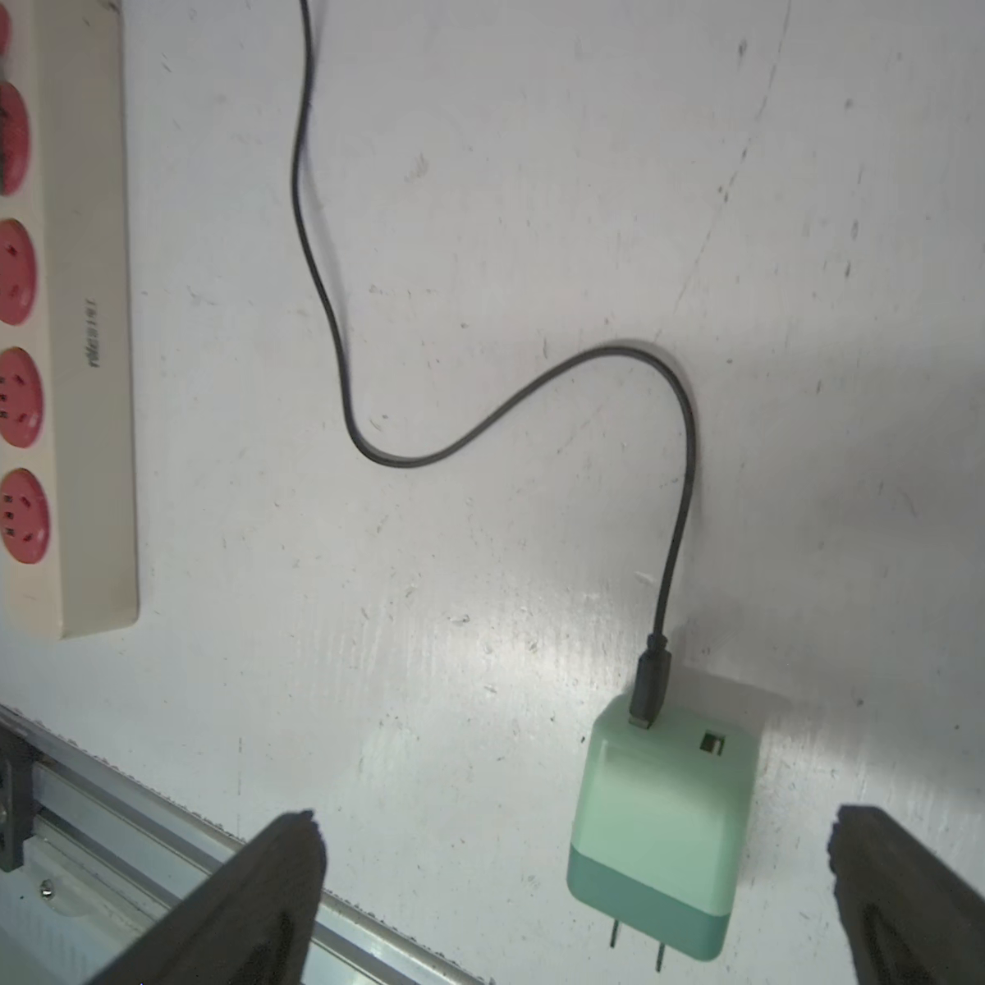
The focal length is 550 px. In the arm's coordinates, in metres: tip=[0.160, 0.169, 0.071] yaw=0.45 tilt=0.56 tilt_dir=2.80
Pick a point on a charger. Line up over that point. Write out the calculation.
Charger: pixel (657, 826)
Where the gripper would land: (623, 733)
Gap right in the picture ≈ 0.009 m
Gap up in the picture ≈ -0.019 m
Picture right, in the arm's axes = (cos(yaw), sin(yaw)) = (cos(0.45), sin(0.45)) = (0.900, 0.435)
Picture up, in the arm's axes = (-sin(yaw), cos(yaw)) = (-0.435, 0.900)
Move = gap right * picture right + gap up * picture up = 0.009 * (0.900, 0.435) + (-0.019) * (-0.435, 0.900) = (0.016, -0.013) m
Target = tip + move = (0.160, 0.169) + (0.016, -0.013) = (0.176, 0.156) m
Length of the move = sqrt(0.016^2 + (-0.013)^2) = 0.021 m
Lined up to begin with (within 0.02 m)? 0.021 >= 0.02, so no
